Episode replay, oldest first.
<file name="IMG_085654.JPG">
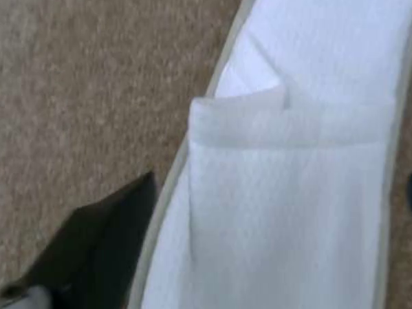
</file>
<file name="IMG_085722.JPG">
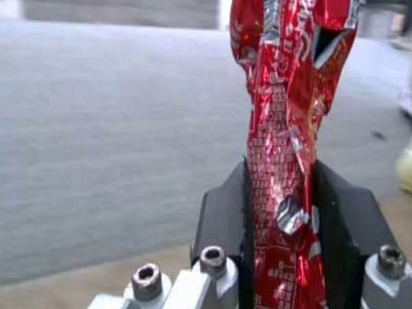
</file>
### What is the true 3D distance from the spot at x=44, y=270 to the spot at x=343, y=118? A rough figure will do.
approx. 132 cm

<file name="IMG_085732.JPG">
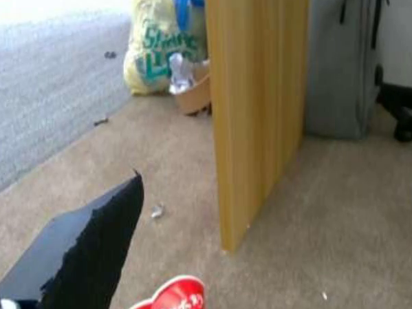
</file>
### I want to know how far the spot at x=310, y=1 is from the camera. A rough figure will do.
approx. 83 cm

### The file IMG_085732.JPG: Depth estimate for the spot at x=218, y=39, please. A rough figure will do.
approx. 48 cm

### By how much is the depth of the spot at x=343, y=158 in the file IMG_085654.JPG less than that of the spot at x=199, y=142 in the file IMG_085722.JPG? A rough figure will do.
109 cm

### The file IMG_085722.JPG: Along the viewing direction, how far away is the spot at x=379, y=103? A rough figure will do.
approx. 175 cm

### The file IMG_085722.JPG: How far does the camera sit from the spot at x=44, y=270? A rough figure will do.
approx. 74 cm

